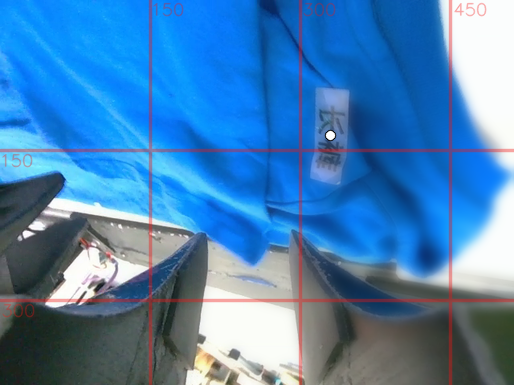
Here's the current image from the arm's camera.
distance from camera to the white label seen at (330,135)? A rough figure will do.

In camera coordinates, the white label seen at (330,135) has a depth of 13cm.

